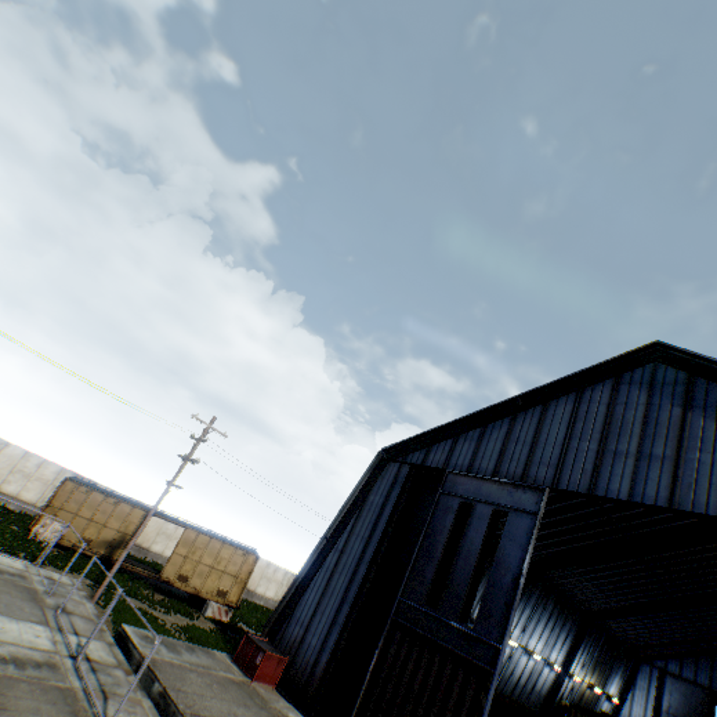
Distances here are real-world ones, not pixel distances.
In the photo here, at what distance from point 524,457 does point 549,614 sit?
82.9 ft

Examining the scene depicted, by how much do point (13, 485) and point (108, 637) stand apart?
64.8ft

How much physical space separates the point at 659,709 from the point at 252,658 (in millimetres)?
49052

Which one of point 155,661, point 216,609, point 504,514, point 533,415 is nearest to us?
point 155,661

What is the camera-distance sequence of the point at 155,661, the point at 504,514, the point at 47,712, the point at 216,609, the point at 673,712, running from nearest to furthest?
the point at 47,712
the point at 155,661
the point at 504,514
the point at 216,609
the point at 673,712

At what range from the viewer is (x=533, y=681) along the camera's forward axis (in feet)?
112

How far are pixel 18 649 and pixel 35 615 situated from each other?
128 inches

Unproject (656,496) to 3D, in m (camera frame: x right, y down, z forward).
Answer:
(9.43, 4.41, 13.22)

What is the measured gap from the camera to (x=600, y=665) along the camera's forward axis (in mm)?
40759

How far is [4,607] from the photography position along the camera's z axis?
49.0 ft

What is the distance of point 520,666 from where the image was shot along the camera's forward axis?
32.7m

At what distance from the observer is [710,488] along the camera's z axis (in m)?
12.4

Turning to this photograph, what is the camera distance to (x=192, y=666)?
52.0ft

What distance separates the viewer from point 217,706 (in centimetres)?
1348

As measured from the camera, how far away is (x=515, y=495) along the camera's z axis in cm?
1621

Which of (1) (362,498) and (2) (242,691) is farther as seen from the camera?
(1) (362,498)

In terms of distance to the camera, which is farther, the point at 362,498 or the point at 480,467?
the point at 362,498

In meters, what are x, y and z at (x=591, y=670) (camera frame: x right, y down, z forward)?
(22.47, 30.10, 39.93)

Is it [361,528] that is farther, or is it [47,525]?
[47,525]

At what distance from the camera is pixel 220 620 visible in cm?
2768

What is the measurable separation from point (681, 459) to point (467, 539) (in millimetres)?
7764

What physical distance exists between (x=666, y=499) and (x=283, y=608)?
54.7 feet

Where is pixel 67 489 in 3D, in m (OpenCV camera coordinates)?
(-17.59, 8.13, 27.62)
